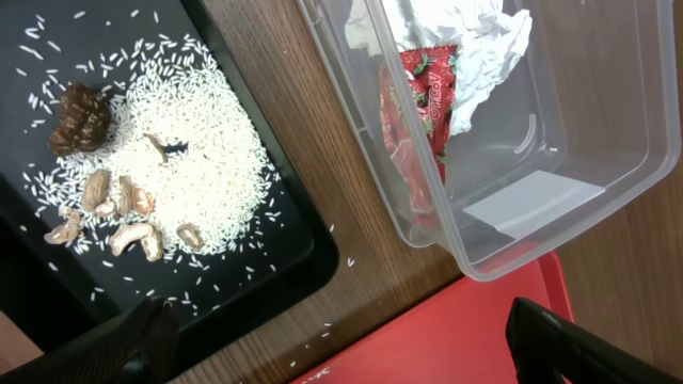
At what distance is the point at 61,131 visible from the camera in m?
0.198

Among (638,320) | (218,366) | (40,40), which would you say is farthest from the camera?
(638,320)

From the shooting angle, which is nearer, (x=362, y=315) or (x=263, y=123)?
(x=263, y=123)

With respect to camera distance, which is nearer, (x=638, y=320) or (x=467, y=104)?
(x=467, y=104)

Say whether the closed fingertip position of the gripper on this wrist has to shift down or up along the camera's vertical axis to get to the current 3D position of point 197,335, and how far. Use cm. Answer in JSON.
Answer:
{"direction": "down", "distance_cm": 7.5}

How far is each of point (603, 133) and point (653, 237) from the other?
234 millimetres

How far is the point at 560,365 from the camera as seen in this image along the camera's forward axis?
0.073m

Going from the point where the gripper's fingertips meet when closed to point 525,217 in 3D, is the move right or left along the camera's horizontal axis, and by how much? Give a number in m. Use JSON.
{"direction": "right", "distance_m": 0.131}

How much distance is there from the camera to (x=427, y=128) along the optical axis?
0.859 feet

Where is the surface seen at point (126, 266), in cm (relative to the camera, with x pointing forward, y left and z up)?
(24.4, 15.4, -5.2)

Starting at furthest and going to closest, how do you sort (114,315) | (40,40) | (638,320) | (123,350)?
(638,320), (114,315), (40,40), (123,350)

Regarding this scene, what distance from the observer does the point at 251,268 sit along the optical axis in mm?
272

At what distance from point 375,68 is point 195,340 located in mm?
246

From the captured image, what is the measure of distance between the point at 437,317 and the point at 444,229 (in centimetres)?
17.2

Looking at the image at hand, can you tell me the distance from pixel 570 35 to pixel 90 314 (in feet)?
1.399

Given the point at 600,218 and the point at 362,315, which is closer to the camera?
the point at 600,218

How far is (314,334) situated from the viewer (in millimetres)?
303

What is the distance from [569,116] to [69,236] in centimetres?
40.8

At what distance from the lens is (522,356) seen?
87 millimetres

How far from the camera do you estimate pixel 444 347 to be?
347 mm

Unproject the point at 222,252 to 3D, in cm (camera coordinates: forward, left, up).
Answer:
(26.2, 9.2, -4.5)

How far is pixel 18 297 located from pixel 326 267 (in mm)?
201

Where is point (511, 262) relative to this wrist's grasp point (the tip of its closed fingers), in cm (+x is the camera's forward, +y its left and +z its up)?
(12.2, -10.7, -1.0)

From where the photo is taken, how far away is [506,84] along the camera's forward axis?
0.306m

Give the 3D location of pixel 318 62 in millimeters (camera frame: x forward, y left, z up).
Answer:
(258, 18, 98)

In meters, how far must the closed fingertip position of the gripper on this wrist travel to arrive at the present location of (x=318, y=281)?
0.187

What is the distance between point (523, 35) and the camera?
0.905ft
